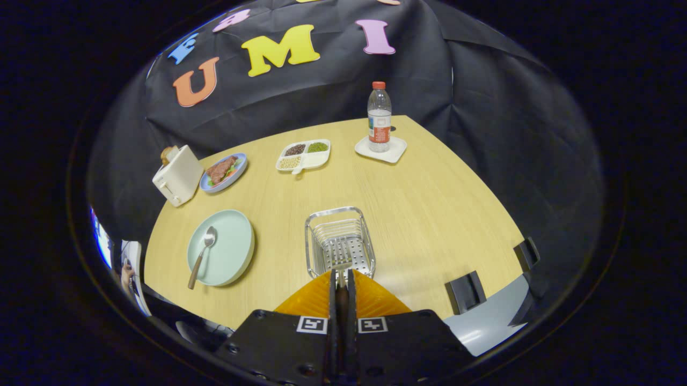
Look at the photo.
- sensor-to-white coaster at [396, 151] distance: 465 mm
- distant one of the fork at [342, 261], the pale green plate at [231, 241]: the pale green plate
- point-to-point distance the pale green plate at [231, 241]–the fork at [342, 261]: 245 mm
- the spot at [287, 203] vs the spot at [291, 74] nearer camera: the spot at [287, 203]
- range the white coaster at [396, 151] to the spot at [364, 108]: 494 mm
